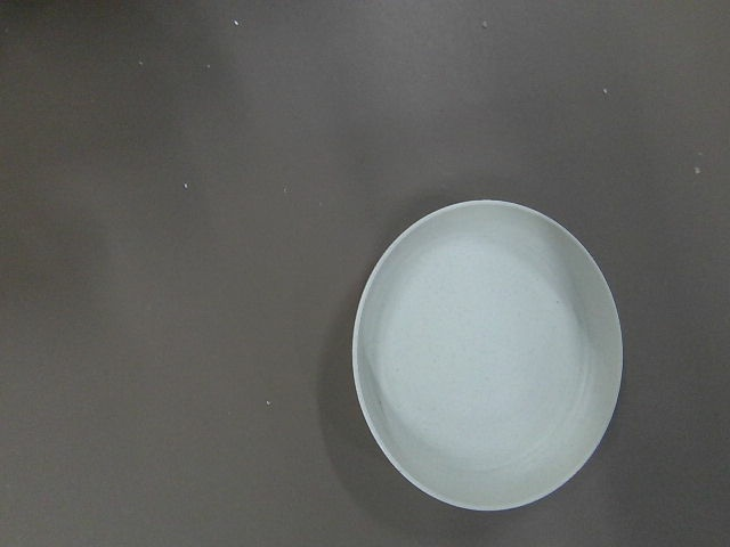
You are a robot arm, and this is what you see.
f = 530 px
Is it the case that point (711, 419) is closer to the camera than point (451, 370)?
No.
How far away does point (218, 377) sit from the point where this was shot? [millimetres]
323 mm.
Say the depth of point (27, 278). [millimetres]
296 mm.
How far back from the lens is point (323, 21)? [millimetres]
360 mm.
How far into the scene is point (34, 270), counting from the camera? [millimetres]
297 mm.
